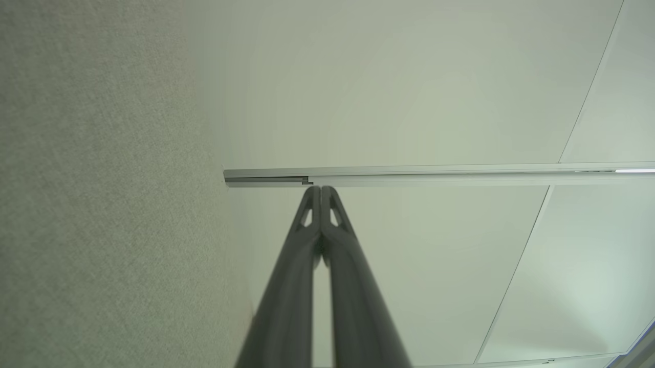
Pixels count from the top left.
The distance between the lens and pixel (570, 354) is 101.9 cm.
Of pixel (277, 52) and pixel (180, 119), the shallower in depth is pixel (180, 119).
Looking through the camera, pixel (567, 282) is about 86.2 cm away.
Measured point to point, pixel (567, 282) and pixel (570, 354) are 47.0 cm apart.
